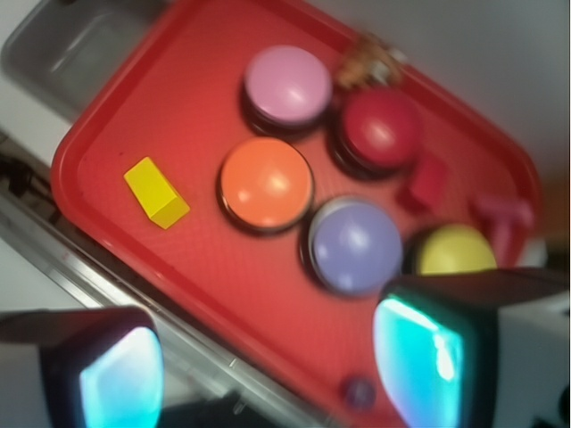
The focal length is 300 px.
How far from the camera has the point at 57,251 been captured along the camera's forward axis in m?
0.24

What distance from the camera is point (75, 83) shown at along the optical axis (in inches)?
11.13

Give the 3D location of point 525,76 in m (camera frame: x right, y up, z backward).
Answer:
(0.220, 0.123, -0.229)

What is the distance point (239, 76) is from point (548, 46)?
26.5cm

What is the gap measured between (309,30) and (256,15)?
0.06 m

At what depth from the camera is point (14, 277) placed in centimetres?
23.8

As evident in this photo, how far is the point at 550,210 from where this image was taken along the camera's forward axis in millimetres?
257

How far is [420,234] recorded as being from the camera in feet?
0.81

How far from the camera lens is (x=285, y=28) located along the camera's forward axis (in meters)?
0.29

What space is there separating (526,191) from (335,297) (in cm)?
21.9

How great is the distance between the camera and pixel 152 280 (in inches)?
9.60

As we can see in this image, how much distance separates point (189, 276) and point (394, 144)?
0.21m

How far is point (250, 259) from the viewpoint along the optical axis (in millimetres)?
259

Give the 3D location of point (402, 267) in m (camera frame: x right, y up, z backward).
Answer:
(0.113, -0.042, -0.250)

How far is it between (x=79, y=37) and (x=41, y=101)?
8.1 cm

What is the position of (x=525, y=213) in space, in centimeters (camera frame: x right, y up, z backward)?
(21.8, 0.4, -23.5)

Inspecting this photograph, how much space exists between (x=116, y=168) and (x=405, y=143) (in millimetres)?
258

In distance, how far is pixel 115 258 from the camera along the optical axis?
25.2cm
